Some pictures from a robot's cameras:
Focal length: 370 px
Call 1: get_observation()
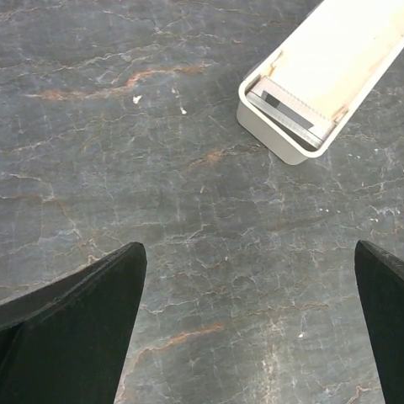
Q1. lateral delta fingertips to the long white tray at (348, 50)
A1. 118mm to the right

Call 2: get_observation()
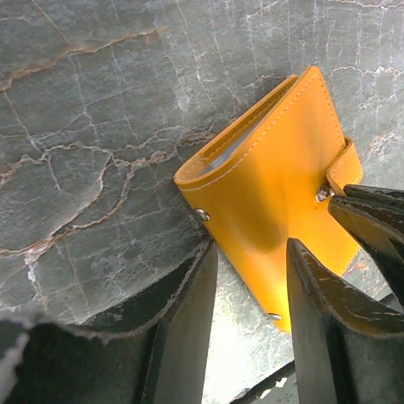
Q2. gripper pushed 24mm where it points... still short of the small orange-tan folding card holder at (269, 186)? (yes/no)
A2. no

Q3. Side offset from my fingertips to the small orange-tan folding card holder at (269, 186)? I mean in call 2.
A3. 8mm to the right

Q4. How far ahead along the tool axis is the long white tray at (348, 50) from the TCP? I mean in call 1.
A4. 333mm

